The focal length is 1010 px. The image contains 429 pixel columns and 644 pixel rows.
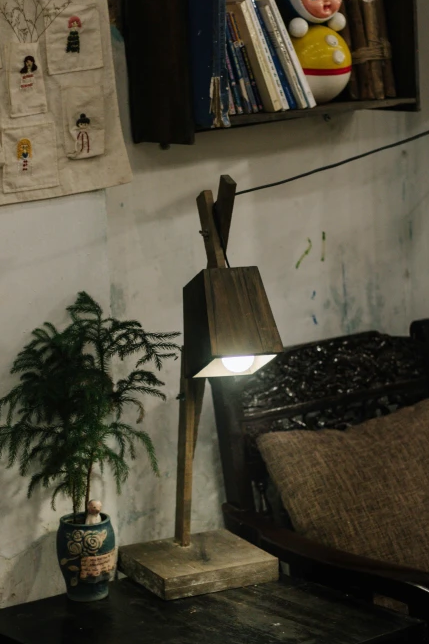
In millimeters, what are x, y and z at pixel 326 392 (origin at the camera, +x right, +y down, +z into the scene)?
(324, 204, 2912)

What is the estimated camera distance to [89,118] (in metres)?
2.47

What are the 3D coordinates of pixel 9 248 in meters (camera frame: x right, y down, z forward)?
(-0.49, -0.18, 2.41)

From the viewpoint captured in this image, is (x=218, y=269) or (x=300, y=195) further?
(x=300, y=195)

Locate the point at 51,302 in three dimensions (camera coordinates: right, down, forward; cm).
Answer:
(-40, -5, 249)

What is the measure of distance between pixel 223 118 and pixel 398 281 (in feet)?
3.53

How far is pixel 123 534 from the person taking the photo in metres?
2.77

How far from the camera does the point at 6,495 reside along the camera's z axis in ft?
8.06

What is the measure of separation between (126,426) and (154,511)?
0.48 meters

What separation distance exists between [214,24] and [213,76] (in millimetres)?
120

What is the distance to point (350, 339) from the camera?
118 inches

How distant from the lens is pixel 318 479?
265 centimetres

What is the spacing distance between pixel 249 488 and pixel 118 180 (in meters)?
0.91

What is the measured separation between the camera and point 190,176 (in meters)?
2.81

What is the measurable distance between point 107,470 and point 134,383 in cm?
29

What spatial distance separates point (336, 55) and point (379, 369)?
0.92m

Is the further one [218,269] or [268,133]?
[268,133]

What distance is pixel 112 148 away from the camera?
2512mm

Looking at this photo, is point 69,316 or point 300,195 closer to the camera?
point 69,316

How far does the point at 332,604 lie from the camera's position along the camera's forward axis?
2281mm

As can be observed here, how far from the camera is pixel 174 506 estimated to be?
2.87 m
